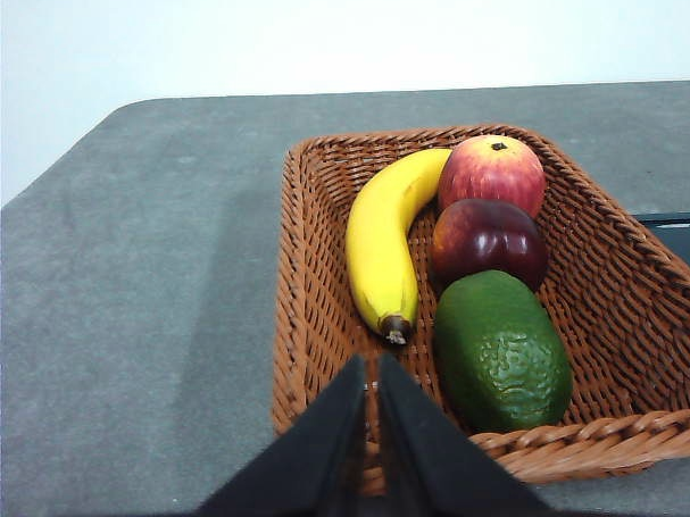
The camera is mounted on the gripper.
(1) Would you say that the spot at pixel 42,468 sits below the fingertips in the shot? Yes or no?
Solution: Yes.
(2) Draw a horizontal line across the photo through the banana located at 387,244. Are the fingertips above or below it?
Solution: In the photo, the fingertips are below the banana located at 387,244.
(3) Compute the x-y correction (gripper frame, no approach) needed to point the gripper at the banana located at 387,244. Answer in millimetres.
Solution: Move 7mm right and 31mm down.
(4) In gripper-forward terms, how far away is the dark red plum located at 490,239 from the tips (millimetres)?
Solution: About 153mm.
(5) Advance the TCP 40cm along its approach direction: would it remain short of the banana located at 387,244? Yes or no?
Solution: no
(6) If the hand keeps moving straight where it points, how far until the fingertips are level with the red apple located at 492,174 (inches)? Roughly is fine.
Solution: That'd be 8in.
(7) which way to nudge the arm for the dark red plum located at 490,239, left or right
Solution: Pretty sure it's right.
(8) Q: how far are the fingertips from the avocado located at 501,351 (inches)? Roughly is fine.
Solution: Roughly 4in.
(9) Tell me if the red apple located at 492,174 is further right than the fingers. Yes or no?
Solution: yes
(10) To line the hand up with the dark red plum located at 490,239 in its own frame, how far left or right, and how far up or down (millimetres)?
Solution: You'd move 62mm right and 22mm down.
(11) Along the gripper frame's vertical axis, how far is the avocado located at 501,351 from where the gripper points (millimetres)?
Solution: It's 43mm down.
